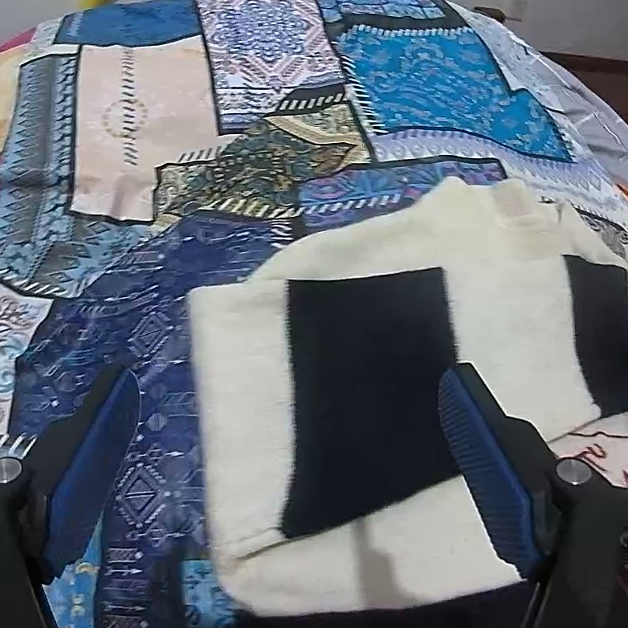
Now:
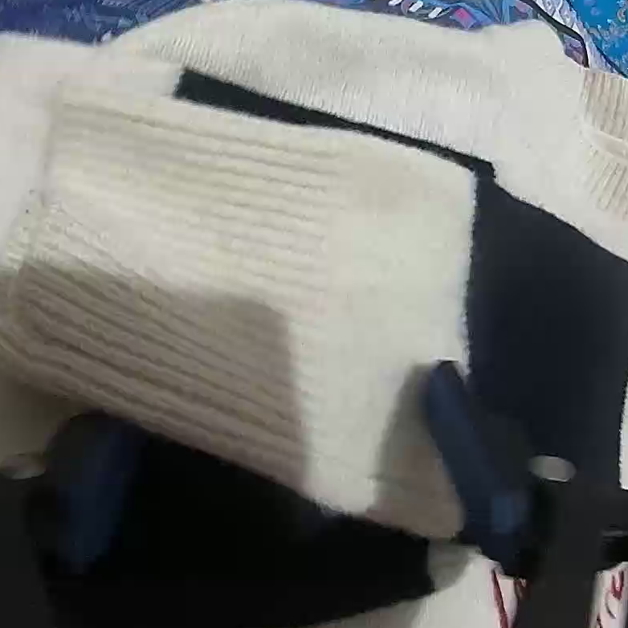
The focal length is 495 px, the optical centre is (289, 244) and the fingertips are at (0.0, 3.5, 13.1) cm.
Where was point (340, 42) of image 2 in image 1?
[348, 243]
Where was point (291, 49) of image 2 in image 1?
[327, 256]
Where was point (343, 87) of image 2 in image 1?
[357, 264]
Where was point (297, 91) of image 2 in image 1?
[338, 273]
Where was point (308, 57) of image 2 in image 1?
[337, 257]
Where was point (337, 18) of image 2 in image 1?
[343, 232]
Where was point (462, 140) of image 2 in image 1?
[423, 264]
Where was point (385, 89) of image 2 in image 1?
[376, 258]
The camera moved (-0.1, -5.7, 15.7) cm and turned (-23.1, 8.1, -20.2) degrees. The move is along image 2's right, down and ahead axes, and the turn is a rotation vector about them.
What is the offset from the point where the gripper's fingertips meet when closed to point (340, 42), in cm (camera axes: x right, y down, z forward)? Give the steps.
Match in image 1: (348, 243)
Lens distortion: too large to triangulate
Depth ≈ 14.5 cm
Right of the camera ≈ 1.6 cm
Down from the camera ≈ -6.3 cm
From the fingertips = (right, down, depth) - fingertips = (1.6, -6.3, 14.5) - (0.0, 3.5, 13.1) = (1.6, -9.8, 1.4) cm
Between the fingers? no
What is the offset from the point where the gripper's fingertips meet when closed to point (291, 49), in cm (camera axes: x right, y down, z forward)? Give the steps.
Match in image 1: (327, 256)
Lens distortion: small
Without the rotation = (327, 256) rotated by (23.1, -8.1, 20.2) degrees = (288, 52)
Shift in x = 288 - 291 = -3 px, too small to triangulate
Depth ≈ 13.9 cm
Right of the camera ≈ 0.0 cm
Down from the camera ≈ -5.8 cm
From the fingertips = (right, down, depth) - fingertips = (0.0, -5.8, 13.9) - (0.0, 3.5, 13.1) = (0.0, -9.3, 0.8) cm
Between the fingers? no
